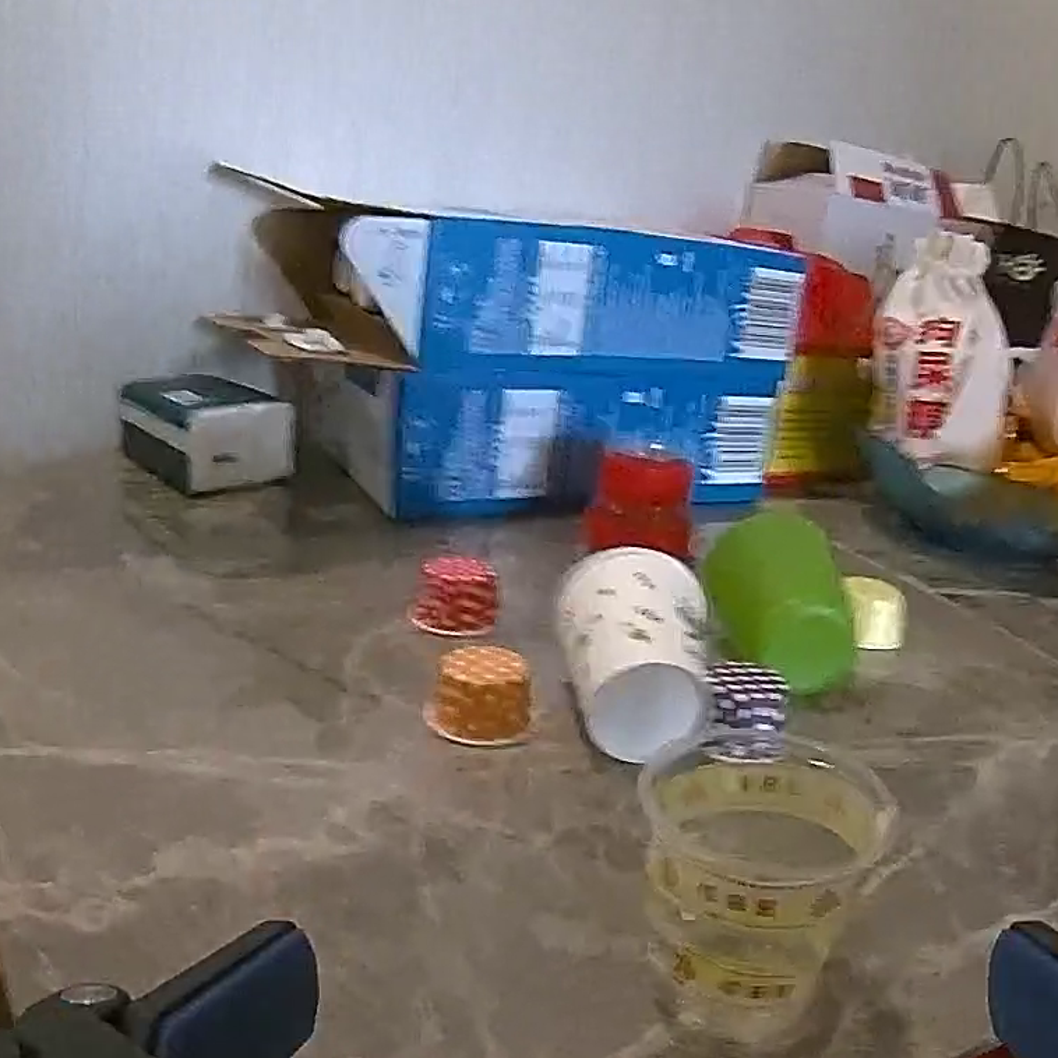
Q1. Hey, how wide's the white paper cup seen at <631, 653>?
A1. Somewhere near 6.2 centimeters.

Q2. Estimate the camera's range to the red jar.
A2. Estimated at 63.5 centimeters.

Q3. Out of the white paper cup seen at <631, 653> and the green cup seen at <780, 605>, which one is the farther away?
A3. The green cup, I'd say.

